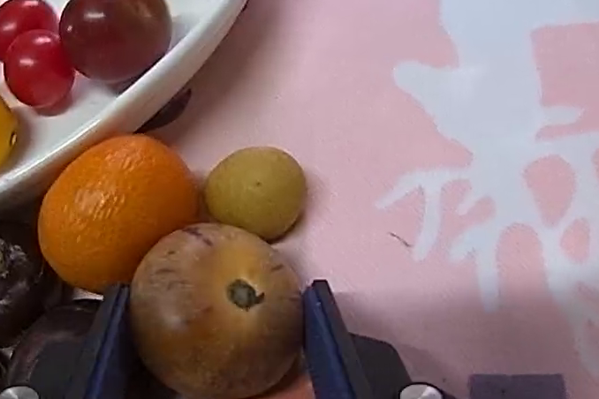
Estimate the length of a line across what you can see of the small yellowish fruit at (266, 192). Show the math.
Real size ≈ 2.7 cm
Opposite edges: (211, 171), (304, 207)
Size in the image = √((304 - 211)² + (207 - 171)²) = 100 px
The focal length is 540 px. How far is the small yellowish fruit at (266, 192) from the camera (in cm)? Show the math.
Distance = focal length × real size / size in the image = 540 × 2.7 / 100 = 14.6 cm
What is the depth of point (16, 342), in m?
0.14
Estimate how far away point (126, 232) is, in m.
0.13
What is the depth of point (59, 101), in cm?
20.6
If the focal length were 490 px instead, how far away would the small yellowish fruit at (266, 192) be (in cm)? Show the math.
Distance = focal length × real size / size in the image = 490 × 2.7 / 100 = 13.2 cm
